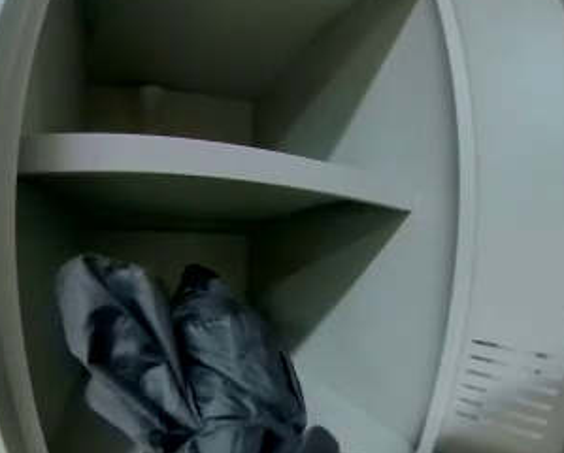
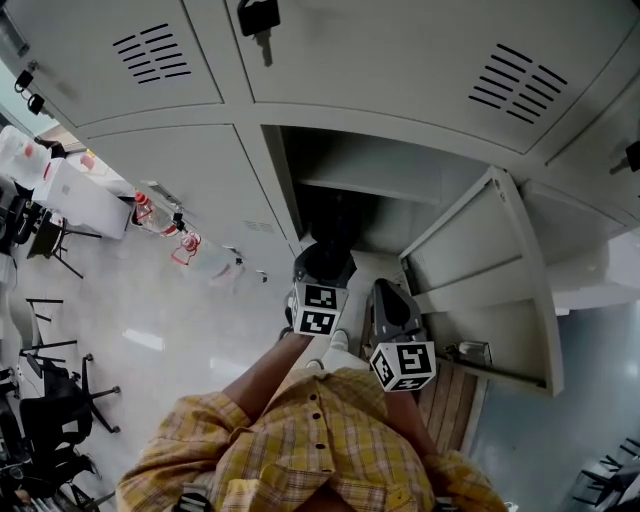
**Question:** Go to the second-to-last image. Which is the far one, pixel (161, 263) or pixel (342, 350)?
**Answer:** pixel (161, 263)

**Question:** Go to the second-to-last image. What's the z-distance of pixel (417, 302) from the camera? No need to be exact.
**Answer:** 220 millimetres

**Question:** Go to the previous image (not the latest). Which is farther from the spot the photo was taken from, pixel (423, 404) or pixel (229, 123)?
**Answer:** pixel (229, 123)

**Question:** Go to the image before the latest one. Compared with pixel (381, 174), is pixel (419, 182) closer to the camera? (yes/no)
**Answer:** yes

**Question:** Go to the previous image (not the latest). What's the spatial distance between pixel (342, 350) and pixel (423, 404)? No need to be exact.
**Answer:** 108 millimetres

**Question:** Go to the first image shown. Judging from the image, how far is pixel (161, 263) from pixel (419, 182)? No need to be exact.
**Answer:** 396 millimetres

